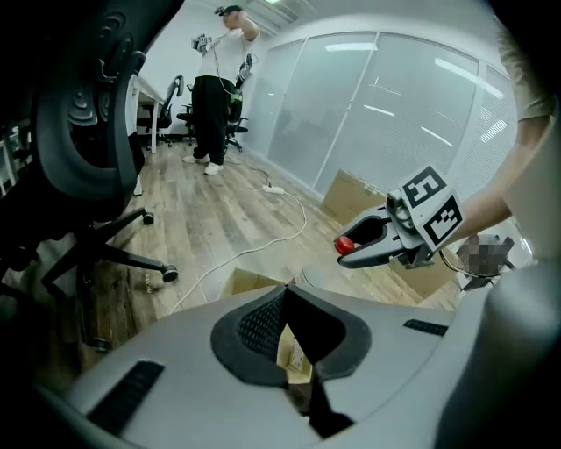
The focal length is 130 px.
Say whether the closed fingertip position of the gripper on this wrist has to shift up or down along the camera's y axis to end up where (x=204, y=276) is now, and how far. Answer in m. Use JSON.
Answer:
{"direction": "down", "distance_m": 0.168}

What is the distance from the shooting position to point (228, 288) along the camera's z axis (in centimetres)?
38.0

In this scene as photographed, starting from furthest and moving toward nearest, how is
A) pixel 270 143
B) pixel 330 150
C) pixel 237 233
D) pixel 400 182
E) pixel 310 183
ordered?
pixel 270 143 → pixel 310 183 → pixel 330 150 → pixel 400 182 → pixel 237 233

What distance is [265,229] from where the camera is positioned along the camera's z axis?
2.739 feet

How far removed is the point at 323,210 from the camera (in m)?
1.34

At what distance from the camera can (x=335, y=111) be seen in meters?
1.21

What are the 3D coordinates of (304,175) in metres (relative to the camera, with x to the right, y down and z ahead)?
(0.306, -0.646, 1.732)

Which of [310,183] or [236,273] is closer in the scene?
[236,273]

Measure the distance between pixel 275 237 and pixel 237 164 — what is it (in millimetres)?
1324

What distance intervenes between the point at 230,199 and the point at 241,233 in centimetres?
36.3

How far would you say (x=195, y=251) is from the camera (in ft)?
1.80

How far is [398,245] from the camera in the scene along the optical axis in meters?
0.14

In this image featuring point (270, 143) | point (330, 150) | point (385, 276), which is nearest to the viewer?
point (385, 276)

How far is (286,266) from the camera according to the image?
0.67 m

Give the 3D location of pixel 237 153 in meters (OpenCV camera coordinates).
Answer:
(-0.787, -1.252, 2.136)

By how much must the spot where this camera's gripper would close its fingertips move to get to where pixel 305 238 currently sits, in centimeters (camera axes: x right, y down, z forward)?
(15.2, 5.6, 78.7)

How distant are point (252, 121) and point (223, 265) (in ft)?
9.29

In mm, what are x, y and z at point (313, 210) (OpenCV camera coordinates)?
(310, -130, 1289)

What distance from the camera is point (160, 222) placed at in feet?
1.89

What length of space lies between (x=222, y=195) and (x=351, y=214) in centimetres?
113.3

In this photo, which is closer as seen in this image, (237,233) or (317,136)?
(237,233)

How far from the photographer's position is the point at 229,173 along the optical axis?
1.33 metres

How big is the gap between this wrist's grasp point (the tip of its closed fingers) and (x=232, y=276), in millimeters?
353

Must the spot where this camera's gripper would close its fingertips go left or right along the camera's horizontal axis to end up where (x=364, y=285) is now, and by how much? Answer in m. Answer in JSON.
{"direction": "right", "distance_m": 0.522}

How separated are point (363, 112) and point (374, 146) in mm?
395

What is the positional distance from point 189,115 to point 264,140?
1385mm

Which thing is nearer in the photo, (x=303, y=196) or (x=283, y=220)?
(x=283, y=220)
